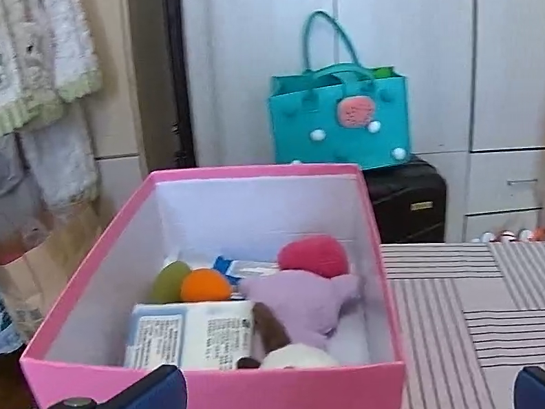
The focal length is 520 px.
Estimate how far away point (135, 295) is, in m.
0.416
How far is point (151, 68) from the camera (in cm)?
128.8
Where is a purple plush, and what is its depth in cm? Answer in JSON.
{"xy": [304, 301], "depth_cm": 40.6}
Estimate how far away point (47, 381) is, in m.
0.233
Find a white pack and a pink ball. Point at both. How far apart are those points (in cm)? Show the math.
White pack: pixel (187, 336), depth ~ 35.4 cm
Pink ball: pixel (314, 254), depth ~ 45.2 cm
Gap in the image plane ~ 10.4 cm
Depth gap = 45.2 - 35.4 = 9.8 cm
Distance = sqrt(gap in the image plane**2 + depth gap**2) = sqrt(10.4**2 + 9.8**2) = 14.3 cm
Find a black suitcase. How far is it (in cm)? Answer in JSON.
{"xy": [407, 202], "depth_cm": 111.3}
